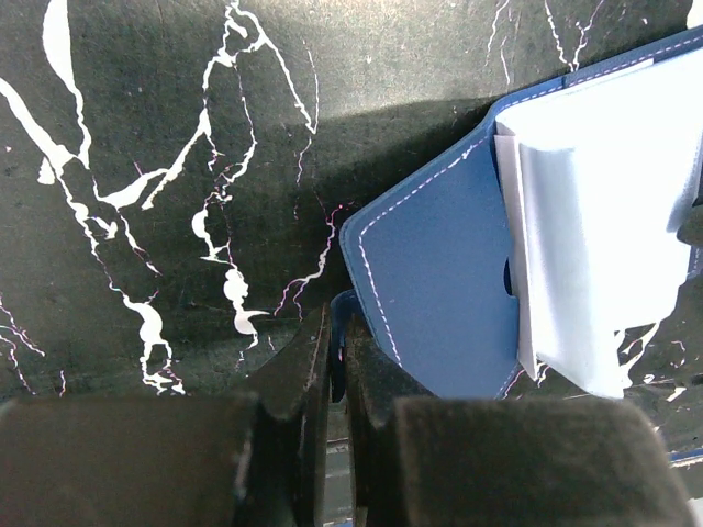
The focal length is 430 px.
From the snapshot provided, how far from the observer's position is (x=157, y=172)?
13.0 centimetres

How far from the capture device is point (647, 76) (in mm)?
135

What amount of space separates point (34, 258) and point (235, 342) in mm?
71

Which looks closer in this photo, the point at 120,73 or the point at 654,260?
the point at 120,73

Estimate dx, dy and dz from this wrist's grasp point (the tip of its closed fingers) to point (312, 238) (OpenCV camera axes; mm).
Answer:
(-9, -29, 1)

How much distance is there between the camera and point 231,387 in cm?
17.5

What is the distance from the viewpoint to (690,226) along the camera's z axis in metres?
0.14

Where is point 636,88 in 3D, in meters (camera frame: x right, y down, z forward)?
(0.092, -0.056, 0.134)

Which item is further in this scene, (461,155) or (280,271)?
(280,271)

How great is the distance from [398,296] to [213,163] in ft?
0.23

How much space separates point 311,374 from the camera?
0.09m

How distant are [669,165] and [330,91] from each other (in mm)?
113

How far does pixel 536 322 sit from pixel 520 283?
0.02m

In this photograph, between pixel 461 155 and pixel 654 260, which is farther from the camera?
pixel 654 260

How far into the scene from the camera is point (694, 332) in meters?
0.22

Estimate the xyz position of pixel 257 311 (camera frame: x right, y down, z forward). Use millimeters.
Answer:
(-32, 17, 160)

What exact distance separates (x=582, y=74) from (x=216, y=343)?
0.519ft

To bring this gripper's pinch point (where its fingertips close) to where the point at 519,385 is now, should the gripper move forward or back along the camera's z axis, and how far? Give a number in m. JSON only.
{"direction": "forward", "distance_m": 0.061}

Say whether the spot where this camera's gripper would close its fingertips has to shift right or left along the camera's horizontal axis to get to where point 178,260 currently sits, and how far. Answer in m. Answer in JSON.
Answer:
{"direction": "left", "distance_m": 0.054}

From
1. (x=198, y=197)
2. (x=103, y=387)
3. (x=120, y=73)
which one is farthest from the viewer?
(x=103, y=387)

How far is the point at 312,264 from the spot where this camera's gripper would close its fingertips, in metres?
0.02

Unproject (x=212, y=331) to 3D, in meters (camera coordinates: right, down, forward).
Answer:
(-0.049, 0.024, 0.161)

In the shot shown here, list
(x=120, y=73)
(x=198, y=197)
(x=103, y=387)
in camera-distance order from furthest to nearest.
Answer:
(x=103, y=387), (x=198, y=197), (x=120, y=73)

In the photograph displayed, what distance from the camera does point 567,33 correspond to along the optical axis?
0.13 m

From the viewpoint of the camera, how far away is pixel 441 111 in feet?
0.45

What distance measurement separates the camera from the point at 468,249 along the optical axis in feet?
0.44

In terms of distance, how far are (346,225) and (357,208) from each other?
0.147 feet
